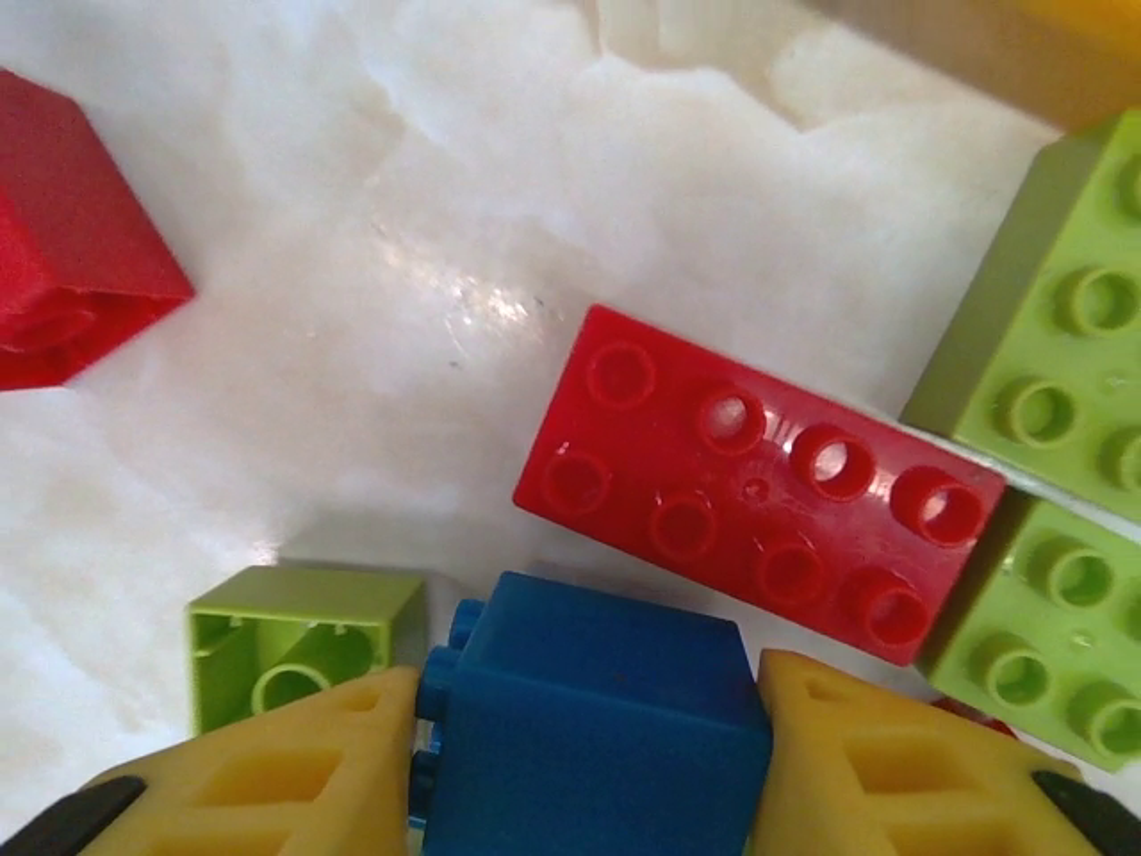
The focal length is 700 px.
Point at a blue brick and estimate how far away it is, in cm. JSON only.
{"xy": [589, 723], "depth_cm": 8.1}
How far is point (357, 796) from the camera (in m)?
0.061
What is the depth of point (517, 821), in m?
0.083
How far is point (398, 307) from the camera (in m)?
0.119
